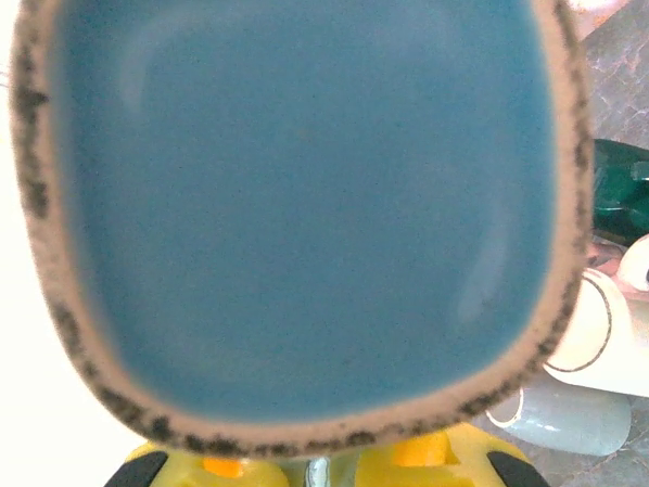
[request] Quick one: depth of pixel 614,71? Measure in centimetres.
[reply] 46.0 centimetres
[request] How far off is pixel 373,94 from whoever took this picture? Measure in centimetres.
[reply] 5.1 centimetres
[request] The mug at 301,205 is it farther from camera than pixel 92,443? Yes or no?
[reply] no
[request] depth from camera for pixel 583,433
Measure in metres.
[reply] 0.352 metres
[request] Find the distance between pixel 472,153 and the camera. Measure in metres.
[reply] 0.052 metres
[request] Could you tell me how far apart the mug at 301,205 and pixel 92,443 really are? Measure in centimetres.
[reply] 76.5 centimetres
